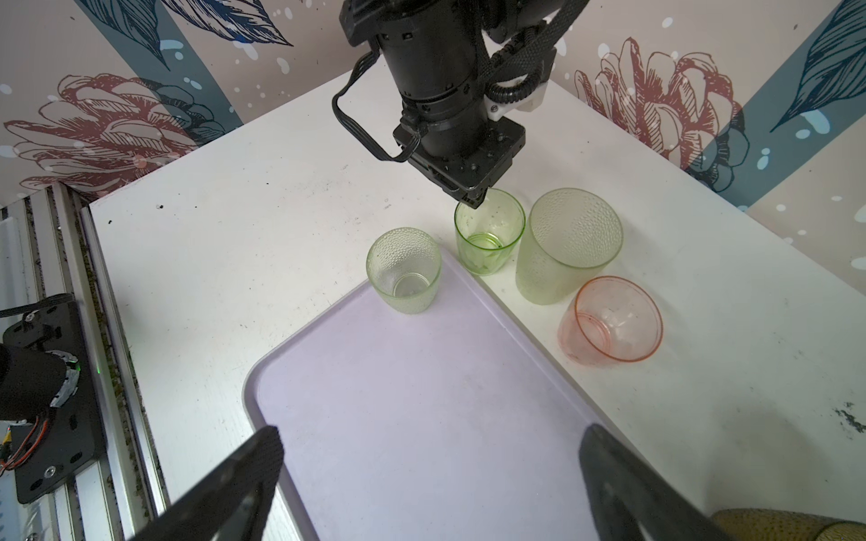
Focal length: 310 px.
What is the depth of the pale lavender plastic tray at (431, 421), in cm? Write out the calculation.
Real size: about 34.4 cm
Opposite edges: (244, 395), (579, 395)
Apparent size = 579 - 244 = 335 px
Depth = focal length * real size / apparent size = 310 * 34.4 / 335 = 31.8 cm
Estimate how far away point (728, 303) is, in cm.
34.7
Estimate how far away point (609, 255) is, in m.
0.26
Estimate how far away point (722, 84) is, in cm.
36.8
